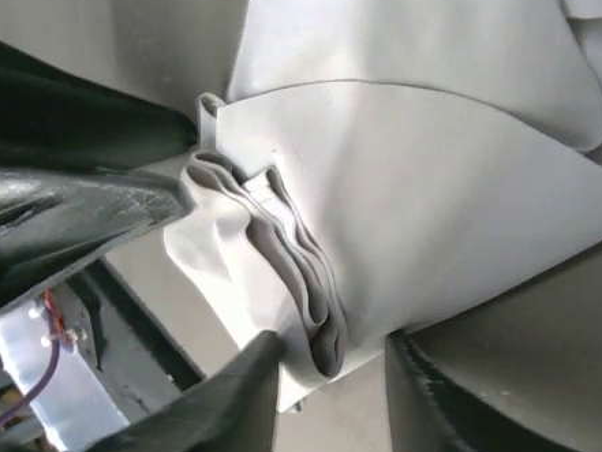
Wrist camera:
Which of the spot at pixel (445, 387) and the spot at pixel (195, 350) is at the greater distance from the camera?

The spot at pixel (195, 350)

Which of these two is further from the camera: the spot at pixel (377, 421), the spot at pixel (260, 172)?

The spot at pixel (377, 421)

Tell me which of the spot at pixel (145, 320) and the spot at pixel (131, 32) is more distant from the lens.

The spot at pixel (145, 320)

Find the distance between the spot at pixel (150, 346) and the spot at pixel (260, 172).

Roughly 212 mm

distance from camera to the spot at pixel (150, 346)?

Roughly 324 mm

